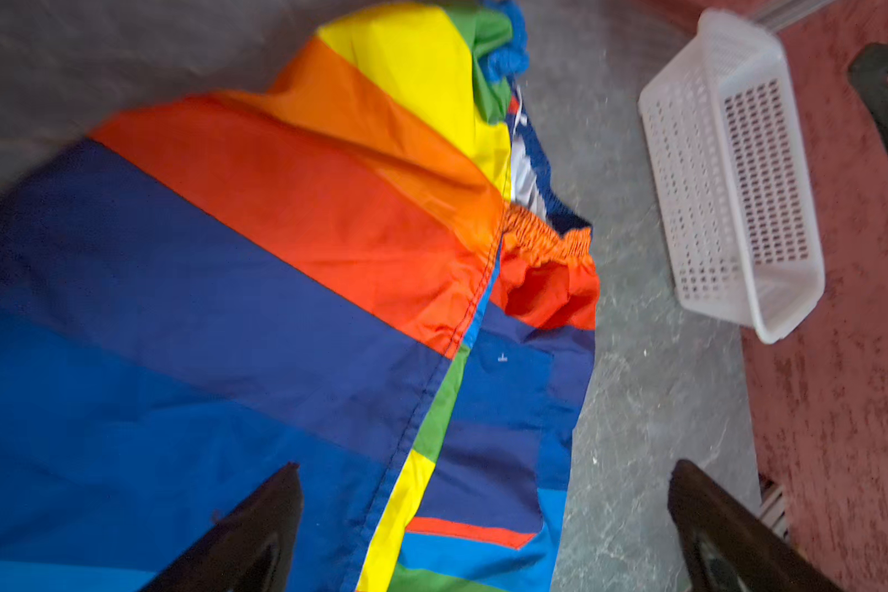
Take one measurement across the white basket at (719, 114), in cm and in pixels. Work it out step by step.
Physical span ~ 33.1 cm
Edge pixels: (700, 19), (765, 342)
Span in the image = sqrt((765 - 700)**2 + (342 - 19)**2) = 329 px
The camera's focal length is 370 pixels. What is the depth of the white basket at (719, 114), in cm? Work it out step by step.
Depth = focal length * physical span / span in the image = 370 * 33.1 / 329 = 37.2 cm
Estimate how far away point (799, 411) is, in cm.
61.0
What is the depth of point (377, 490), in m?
0.21
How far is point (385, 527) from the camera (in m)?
0.20
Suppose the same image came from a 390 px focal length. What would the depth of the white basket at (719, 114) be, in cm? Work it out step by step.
Depth = focal length * physical span / span in the image = 390 * 33.1 / 329 = 39.2 cm
